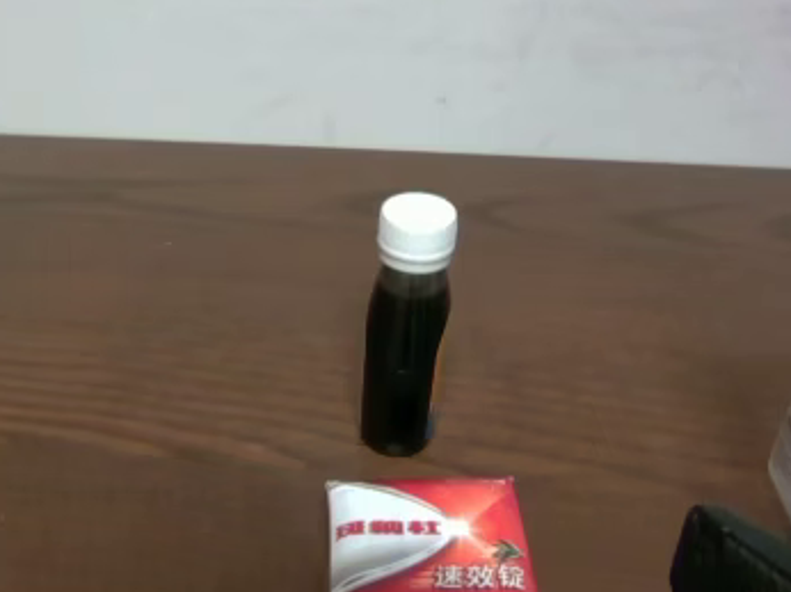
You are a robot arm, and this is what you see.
[request] Let's figure out how wide the white cap is.
[reply] 2.9 cm
